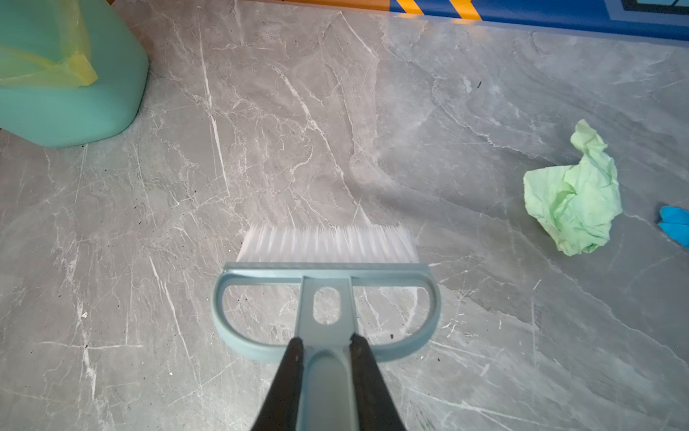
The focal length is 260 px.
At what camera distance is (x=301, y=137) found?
1.090 feet

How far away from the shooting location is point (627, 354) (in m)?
0.226

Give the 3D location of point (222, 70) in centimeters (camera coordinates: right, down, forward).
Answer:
(-19.3, -21.4, 39.3)

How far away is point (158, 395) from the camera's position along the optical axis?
0.256 metres

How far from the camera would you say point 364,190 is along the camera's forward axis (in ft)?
0.977

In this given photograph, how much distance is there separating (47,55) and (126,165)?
13.8cm

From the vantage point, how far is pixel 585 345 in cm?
23.1

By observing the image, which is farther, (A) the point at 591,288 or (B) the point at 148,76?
(B) the point at 148,76

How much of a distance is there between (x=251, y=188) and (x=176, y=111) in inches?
7.52

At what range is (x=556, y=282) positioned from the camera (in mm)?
248

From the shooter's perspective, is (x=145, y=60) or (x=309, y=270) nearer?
(x=309, y=270)

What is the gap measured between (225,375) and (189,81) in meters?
0.392

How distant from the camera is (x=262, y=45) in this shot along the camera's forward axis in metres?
0.400

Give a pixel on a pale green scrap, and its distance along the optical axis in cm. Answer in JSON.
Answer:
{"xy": [572, 200], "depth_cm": 23.6}

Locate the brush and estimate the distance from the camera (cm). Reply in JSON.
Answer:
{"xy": [327, 274], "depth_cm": 12.4}

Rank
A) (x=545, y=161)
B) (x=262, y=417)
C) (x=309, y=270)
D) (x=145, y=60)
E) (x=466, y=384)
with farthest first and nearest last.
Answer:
(x=145, y=60) → (x=545, y=161) → (x=466, y=384) → (x=309, y=270) → (x=262, y=417)

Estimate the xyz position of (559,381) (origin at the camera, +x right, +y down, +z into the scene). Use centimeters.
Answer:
(16.6, 12.0, 22.5)

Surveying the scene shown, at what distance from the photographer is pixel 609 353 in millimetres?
228

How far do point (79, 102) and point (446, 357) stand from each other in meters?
0.504
